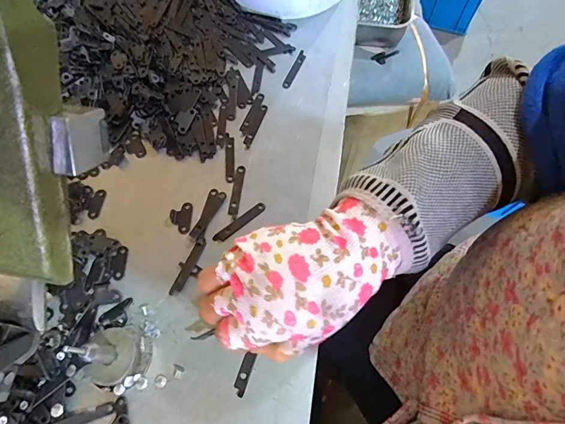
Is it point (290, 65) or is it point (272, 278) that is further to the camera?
point (290, 65)

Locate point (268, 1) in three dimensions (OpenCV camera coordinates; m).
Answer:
(-0.016, -0.238, 0.423)

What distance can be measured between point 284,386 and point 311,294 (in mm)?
98

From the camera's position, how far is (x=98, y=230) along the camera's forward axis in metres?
0.33

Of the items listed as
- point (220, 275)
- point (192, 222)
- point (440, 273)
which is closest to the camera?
point (220, 275)

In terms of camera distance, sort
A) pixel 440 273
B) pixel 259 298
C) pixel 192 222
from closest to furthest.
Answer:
pixel 259 298 < pixel 192 222 < pixel 440 273

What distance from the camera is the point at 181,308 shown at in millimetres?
302

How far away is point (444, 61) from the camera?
2.483 feet

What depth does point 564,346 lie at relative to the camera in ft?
0.61

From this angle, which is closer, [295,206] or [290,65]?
[295,206]

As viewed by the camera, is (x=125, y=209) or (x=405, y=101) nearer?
(x=125, y=209)

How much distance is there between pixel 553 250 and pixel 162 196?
298 millimetres

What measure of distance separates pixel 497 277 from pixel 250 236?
0.541ft

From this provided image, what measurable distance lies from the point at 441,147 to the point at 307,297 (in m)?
0.15

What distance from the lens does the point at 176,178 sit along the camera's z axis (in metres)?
0.35

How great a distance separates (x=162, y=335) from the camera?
0.29 m

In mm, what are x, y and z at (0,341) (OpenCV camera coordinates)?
(-126, 58, 167)

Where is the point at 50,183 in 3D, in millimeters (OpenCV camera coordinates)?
(-81, -10, 131)

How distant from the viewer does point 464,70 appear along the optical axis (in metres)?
1.58

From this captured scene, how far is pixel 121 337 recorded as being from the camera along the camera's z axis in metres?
0.28

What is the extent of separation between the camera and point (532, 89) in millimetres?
272

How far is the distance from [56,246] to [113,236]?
196mm

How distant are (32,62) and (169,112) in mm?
274
